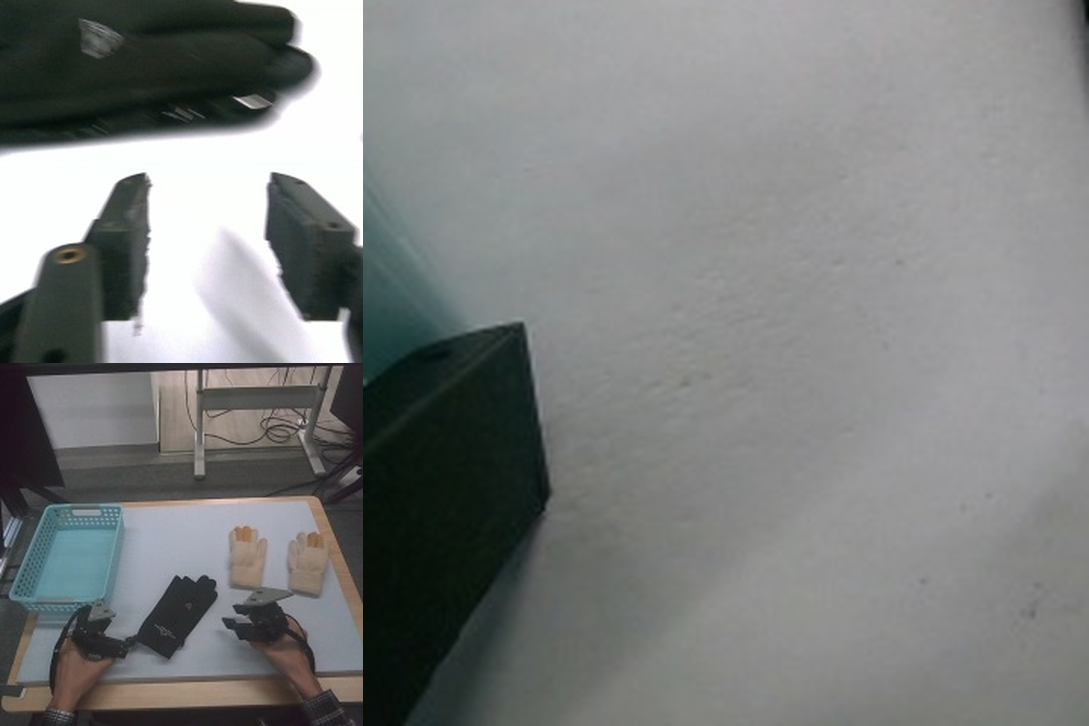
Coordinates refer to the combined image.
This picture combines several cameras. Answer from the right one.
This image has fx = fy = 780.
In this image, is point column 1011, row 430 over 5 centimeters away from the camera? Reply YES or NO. YES
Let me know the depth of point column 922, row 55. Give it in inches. 5.0 inches or so.
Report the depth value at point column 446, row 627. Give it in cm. 7.5 centimeters from the camera.
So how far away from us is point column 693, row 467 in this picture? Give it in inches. It's about 3.9 inches away.
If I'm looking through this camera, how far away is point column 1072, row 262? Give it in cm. Close to 10.6 centimeters.
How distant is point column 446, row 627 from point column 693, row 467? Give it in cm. Roughly 3.4 centimeters.
